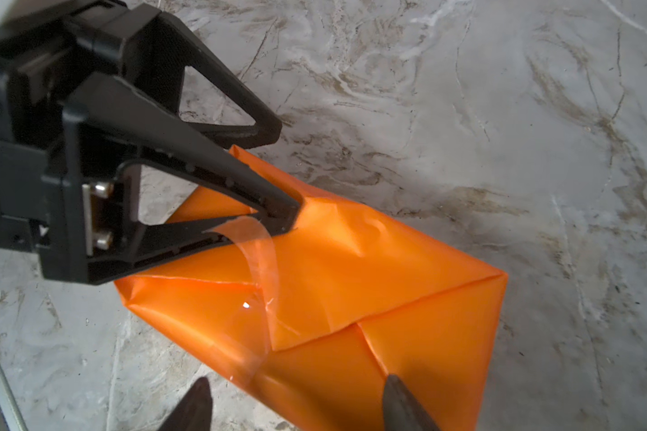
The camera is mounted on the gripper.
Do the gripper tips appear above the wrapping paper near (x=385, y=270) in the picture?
No.
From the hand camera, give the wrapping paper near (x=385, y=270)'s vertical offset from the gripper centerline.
Up by 21 mm.
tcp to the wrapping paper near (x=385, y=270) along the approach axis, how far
~32 mm.
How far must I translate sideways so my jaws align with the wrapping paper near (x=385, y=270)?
Right by 33 mm.
